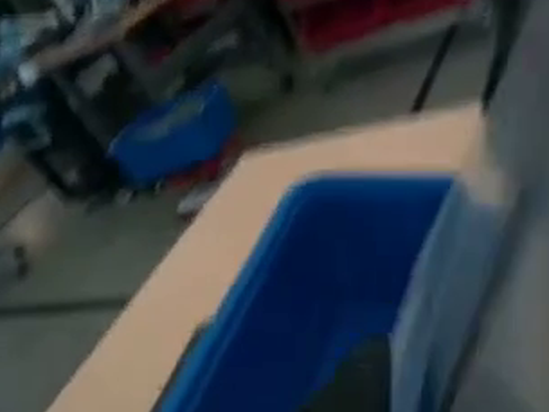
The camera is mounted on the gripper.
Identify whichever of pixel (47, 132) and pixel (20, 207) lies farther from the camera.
pixel (20, 207)

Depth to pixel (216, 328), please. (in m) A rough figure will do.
0.5 meters

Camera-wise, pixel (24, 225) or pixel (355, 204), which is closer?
pixel (355, 204)

